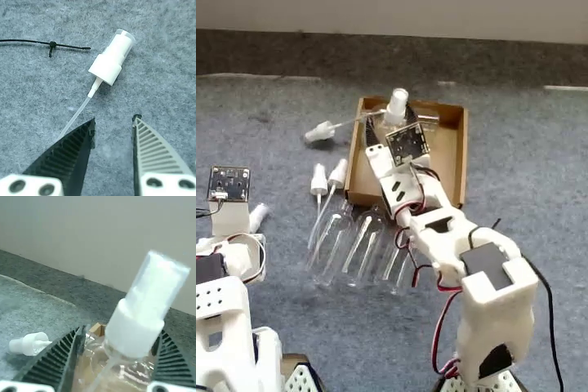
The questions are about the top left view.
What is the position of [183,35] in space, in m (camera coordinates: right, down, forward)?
(0.070, -0.051, 0.150)

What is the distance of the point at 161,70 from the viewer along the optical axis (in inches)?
6.03

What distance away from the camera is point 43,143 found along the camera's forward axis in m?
0.17

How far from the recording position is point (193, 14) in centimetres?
14.8

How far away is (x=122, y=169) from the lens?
0.16 meters

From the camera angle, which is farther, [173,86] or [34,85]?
[34,85]

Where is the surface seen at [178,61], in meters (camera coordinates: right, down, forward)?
(0.066, -0.030, 0.151)

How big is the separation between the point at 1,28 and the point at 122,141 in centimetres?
15.8

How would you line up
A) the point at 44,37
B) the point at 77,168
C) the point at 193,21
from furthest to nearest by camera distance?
the point at 44,37, the point at 193,21, the point at 77,168

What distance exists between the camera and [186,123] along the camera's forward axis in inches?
5.91

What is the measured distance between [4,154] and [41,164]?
11.9 centimetres

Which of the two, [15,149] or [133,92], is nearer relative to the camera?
[133,92]

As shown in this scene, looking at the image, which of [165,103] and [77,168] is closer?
[77,168]

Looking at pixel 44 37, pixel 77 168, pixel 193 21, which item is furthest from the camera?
pixel 44 37

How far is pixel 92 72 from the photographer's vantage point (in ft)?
0.47

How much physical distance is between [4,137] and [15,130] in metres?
0.01

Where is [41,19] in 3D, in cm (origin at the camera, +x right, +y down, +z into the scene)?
(-5.3, -7.3, 17.4)

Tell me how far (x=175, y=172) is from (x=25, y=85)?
0.15 metres

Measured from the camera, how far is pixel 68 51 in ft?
0.55

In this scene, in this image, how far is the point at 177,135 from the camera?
15.2 centimetres

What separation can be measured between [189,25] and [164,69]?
1.59 inches

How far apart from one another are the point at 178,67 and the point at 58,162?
0.12 metres

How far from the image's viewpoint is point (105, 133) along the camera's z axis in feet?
0.53
